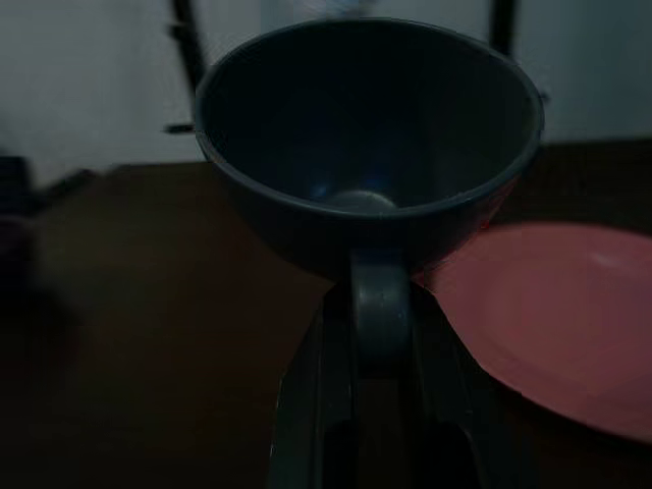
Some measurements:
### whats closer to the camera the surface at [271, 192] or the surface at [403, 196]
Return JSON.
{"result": "surface at [271, 192]"}

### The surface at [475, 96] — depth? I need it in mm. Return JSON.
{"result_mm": 130}

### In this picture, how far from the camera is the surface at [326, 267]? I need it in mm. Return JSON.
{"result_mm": 100}

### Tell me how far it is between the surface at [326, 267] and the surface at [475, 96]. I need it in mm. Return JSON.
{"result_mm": 76}

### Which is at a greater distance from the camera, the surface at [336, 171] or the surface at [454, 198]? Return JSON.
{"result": "surface at [336, 171]"}

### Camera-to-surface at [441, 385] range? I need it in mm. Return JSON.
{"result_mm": 70}

